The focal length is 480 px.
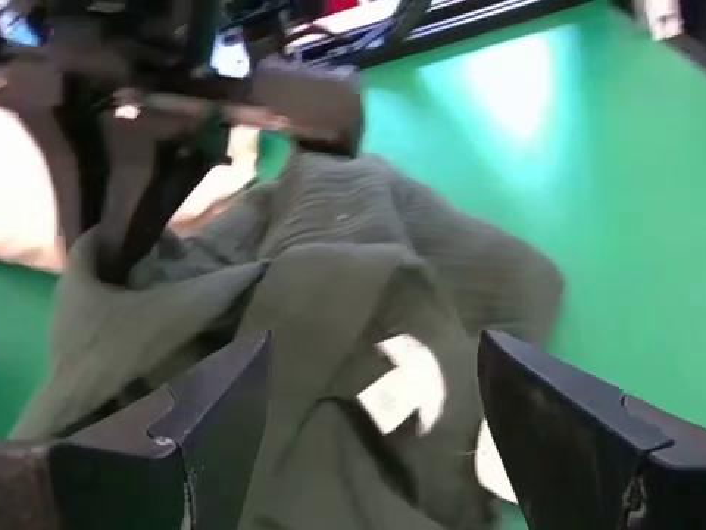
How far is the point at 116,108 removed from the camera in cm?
16.8

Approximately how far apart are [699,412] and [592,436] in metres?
0.228

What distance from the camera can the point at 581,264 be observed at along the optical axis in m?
0.314

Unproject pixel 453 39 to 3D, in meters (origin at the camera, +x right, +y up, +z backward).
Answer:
(0.109, 0.248, -0.532)

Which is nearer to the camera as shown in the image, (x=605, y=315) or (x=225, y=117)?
(x=225, y=117)

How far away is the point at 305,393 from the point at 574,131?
1.076ft

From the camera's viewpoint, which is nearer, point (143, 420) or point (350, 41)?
point (143, 420)

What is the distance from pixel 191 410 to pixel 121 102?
142mm

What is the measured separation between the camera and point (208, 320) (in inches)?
6.68

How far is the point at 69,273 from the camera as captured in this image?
0.540 feet

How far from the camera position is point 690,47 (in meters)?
0.442

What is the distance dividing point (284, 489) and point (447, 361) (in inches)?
3.64

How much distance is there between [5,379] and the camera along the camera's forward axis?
13.49 inches

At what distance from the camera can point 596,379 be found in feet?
0.267

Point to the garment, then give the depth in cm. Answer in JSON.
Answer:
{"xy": [343, 295], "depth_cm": 20.2}

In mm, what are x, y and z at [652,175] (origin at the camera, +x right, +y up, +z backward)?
(212, 63, -353)

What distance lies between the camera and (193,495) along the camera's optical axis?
0.199 feet

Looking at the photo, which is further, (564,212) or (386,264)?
(564,212)
